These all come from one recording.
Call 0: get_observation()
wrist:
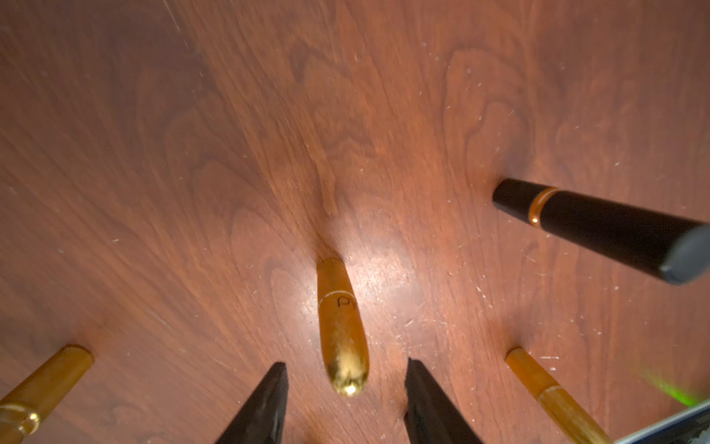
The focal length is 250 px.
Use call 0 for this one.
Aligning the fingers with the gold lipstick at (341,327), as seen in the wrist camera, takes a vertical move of 0.9 cm up.
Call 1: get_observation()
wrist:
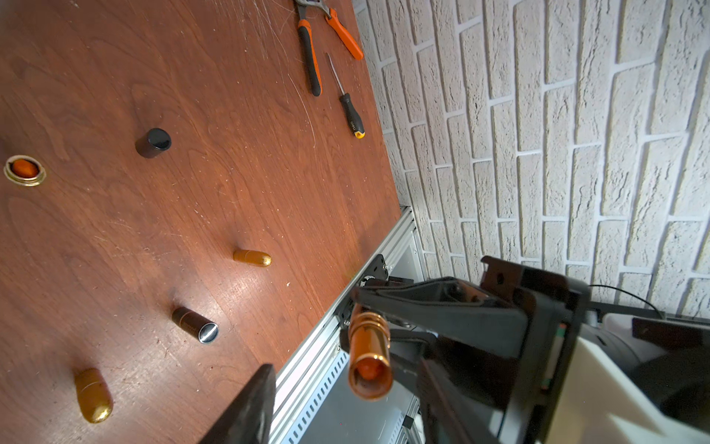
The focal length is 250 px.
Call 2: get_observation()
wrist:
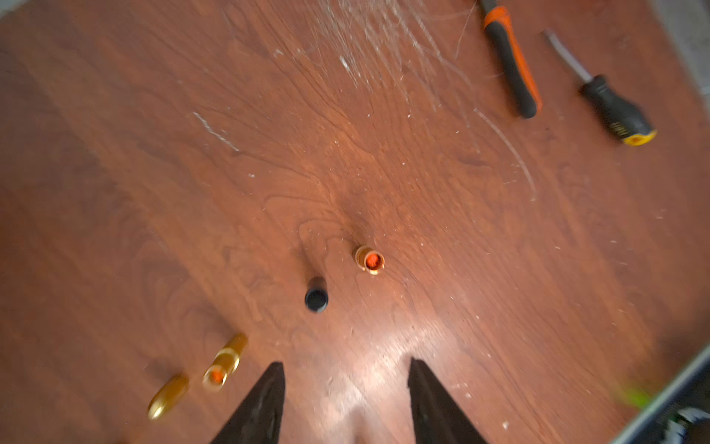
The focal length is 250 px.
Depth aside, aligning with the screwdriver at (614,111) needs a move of 29.3 cm to the right and 7.2 cm up.
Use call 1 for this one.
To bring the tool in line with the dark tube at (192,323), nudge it left.
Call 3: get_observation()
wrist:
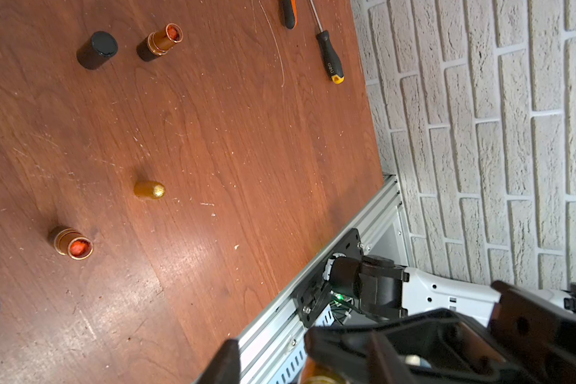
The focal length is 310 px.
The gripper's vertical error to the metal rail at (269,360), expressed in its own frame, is 35.3 cm down.
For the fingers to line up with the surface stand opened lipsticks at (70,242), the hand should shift 18.8 cm to the left.
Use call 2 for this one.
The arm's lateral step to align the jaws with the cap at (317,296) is 2.8 cm to the left.
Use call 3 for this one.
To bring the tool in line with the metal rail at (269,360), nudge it left.
